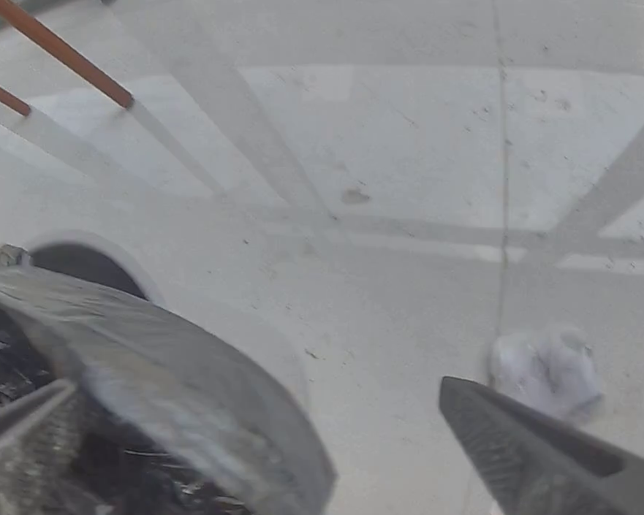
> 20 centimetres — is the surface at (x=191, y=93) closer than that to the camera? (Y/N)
N
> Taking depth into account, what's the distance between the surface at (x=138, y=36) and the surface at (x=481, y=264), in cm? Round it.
around 71 centimetres
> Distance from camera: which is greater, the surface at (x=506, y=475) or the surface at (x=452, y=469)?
the surface at (x=452, y=469)
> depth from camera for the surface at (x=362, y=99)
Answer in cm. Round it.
around 44 centimetres
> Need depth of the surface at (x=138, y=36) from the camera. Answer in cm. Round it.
around 60 centimetres
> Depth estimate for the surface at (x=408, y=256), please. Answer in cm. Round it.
around 39 centimetres
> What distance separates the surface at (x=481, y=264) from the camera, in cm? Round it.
around 36 centimetres
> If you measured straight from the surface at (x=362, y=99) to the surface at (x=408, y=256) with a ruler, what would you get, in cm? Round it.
around 20 centimetres
